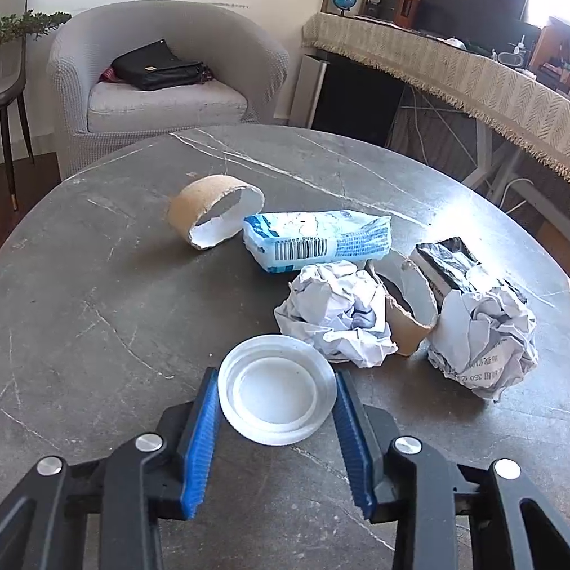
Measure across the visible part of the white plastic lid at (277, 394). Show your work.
Physical span: about 3.9 cm
Opposite edges: (277, 334), (277, 445)
Apparent span = 445 - 334 = 111 px
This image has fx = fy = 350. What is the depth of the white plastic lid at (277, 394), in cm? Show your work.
Depth = focal length * physical span / apparent span = 350 * 3.9 / 111 = 12.3 cm
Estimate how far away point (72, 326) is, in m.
0.14
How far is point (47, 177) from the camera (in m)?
1.12
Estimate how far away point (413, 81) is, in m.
0.92
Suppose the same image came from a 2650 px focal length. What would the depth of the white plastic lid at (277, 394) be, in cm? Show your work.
Depth = focal length * physical span / apparent span = 2650 * 3.9 / 111 = 93.1 cm
